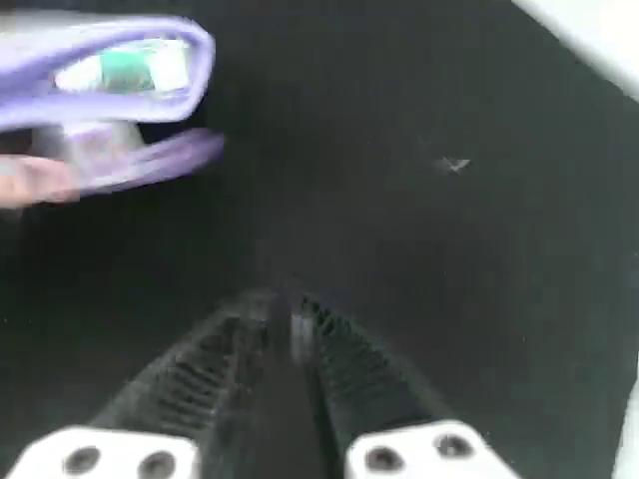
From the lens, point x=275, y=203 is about 0.286 metres away.
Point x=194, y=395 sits 0.093 metres from the camera.
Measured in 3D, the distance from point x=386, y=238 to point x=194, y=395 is 0.230 metres.
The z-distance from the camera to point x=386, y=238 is 0.308 metres.
